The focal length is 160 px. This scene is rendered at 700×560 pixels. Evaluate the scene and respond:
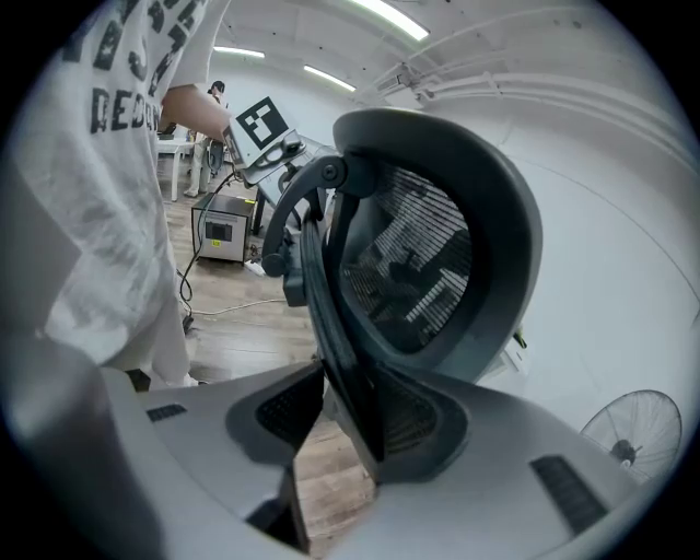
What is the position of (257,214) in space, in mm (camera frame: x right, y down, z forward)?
(-1045, -710, 1622)

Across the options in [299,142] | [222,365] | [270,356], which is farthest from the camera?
[270,356]

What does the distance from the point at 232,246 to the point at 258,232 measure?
70.3cm

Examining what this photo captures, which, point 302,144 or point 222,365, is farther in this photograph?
point 222,365

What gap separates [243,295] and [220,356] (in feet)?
1.593

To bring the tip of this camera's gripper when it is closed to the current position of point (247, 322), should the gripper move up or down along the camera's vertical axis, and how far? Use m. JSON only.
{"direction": "down", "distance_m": 0.242}

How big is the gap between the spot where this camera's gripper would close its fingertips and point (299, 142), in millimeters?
266

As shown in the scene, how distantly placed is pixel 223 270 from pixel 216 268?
0.072m

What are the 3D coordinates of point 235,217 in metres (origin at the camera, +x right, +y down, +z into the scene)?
(-0.845, -0.450, 1.017)

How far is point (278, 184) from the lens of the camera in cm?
21.8

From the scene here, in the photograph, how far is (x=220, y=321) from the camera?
894 mm

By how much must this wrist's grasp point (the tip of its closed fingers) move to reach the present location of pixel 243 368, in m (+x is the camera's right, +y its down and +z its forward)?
(-0.611, 0.459, 0.667)

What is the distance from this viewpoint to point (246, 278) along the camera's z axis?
4.080 ft

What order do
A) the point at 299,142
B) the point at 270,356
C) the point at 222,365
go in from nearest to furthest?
the point at 299,142 → the point at 222,365 → the point at 270,356

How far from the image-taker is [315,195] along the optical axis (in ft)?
0.815

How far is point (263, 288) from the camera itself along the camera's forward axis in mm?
1257

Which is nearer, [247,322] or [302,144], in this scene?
[302,144]

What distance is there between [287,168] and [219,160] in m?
2.881

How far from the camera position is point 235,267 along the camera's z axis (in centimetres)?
126.4

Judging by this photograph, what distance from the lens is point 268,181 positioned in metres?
0.210

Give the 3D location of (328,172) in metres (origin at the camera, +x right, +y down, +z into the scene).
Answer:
(-0.029, -0.138, 0.190)

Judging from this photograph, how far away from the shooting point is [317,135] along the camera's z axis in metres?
3.930

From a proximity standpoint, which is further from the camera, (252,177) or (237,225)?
(237,225)

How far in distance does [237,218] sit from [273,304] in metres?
0.705

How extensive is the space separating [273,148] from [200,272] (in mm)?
1407

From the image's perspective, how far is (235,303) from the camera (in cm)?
103.9
